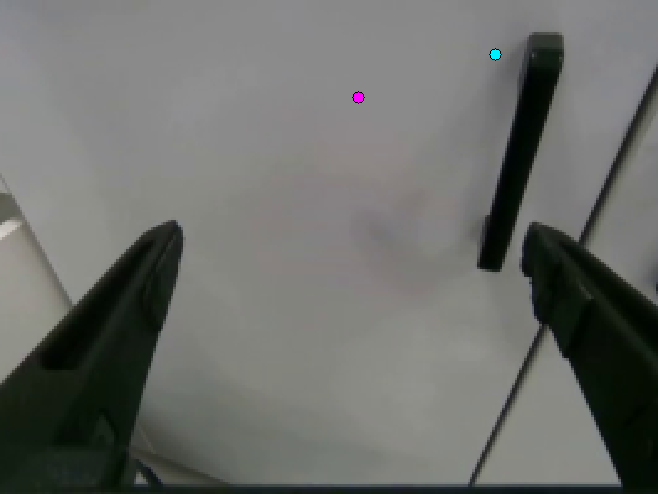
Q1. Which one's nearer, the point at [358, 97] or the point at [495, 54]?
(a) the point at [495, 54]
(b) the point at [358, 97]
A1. a

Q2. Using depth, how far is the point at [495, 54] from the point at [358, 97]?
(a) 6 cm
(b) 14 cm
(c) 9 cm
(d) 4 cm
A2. a

